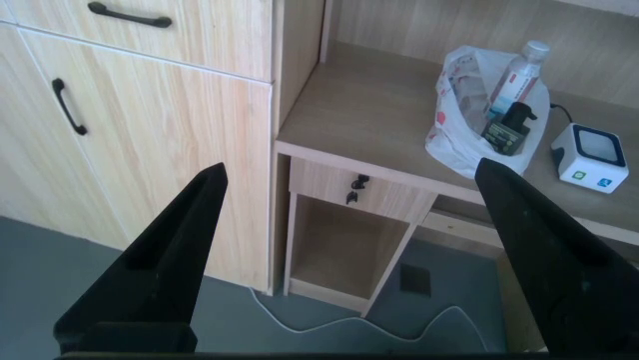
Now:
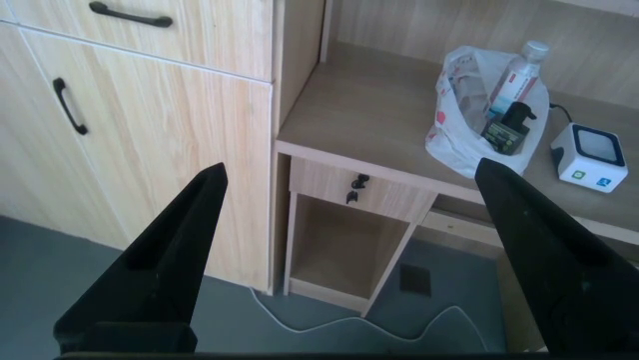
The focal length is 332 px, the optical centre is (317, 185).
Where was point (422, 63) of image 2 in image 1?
[422, 63]
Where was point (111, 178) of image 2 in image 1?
[110, 179]
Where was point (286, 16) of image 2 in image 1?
[285, 16]
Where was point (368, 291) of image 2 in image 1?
[369, 291]
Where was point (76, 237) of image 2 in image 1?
[76, 237]
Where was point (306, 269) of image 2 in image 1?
[305, 269]
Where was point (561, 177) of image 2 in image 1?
[562, 177]
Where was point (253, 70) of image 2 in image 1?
[252, 70]
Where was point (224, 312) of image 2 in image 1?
[224, 312]
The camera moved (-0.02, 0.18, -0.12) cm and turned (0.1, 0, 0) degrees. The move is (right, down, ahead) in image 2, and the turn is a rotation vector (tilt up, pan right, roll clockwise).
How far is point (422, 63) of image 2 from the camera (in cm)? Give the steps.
Match in image 1: (422, 63)
Lens distortion: small
Corrected for the turn = (422, 63) rotated by (-0.1, 0, 0) degrees = (422, 64)
Shift in y = 64 - 63 = 1 px, too small to triangulate
Depth by eye ≈ 77.1 cm
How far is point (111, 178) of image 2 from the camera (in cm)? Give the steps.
Match in image 1: (110, 179)
Lens distortion: small
Corrected for the turn = (110, 179) rotated by (-0.1, 0, 0) degrees = (110, 180)
Shift in y = 180 - 178 = 2 px, too small to triangulate
Depth by eye ≈ 70.1 cm
